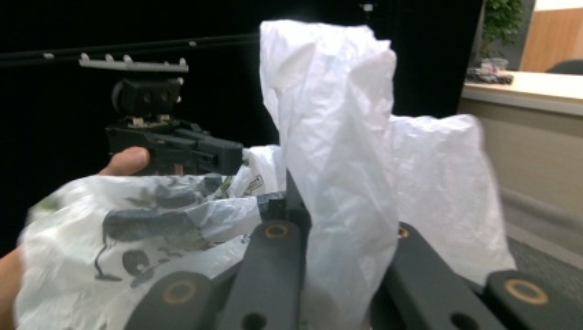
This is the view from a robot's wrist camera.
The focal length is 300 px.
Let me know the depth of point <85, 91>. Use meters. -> 1.079
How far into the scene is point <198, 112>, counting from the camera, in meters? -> 1.298
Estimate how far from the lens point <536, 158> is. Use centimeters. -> 146.9
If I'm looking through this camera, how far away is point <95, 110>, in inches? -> 43.7
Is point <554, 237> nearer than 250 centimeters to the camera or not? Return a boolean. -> True
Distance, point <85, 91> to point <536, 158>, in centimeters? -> 201.7
